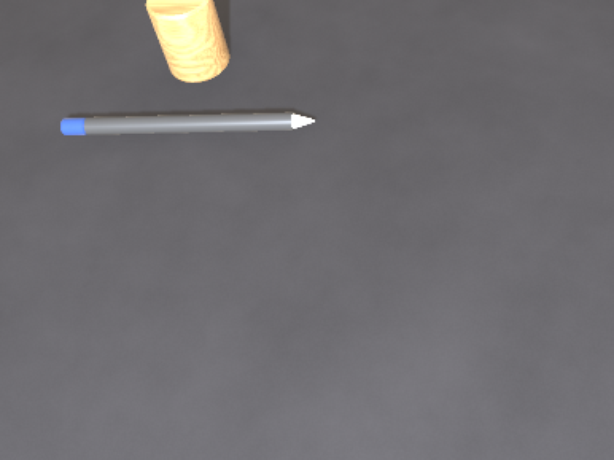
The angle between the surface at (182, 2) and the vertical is 90°.
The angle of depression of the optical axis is 54°.
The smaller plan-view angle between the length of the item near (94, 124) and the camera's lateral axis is 6°.
